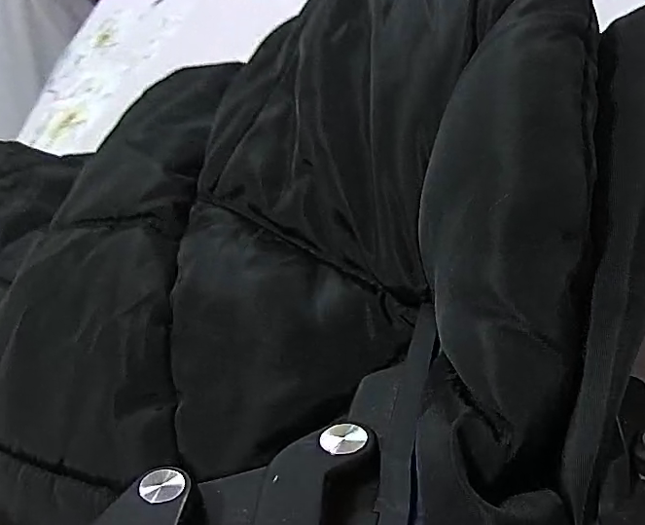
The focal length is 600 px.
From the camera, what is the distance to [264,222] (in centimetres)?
17.1

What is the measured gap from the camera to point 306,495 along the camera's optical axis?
0.076m

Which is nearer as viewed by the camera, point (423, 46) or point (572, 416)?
point (572, 416)

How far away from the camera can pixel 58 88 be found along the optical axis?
0.917 metres

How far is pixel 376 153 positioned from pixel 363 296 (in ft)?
0.119

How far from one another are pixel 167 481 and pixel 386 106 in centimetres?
10.0

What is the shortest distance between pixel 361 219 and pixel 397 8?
0.192 feet

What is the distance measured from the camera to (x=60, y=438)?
6.47 inches

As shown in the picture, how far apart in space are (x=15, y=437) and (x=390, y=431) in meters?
0.145

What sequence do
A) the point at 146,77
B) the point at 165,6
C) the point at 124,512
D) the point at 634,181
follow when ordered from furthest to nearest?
the point at 165,6 > the point at 146,77 > the point at 634,181 > the point at 124,512

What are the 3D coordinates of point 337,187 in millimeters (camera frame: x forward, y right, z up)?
(150, 4, 19)

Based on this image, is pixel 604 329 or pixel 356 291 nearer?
pixel 604 329

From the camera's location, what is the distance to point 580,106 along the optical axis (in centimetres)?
10.3

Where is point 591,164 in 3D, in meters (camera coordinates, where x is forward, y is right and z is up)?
(0.100, 0.049, 0.018)

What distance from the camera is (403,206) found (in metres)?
0.136

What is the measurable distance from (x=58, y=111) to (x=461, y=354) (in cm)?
91.0

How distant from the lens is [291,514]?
0.072m

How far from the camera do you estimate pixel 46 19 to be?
173.8 cm

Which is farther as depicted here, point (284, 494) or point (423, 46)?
point (423, 46)

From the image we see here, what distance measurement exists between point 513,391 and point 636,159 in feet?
0.158

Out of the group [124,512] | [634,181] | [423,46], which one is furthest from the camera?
[423,46]

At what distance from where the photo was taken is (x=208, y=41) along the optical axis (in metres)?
0.635

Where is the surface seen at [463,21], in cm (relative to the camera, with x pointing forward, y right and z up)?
(13.5, 3.3, 5.9)
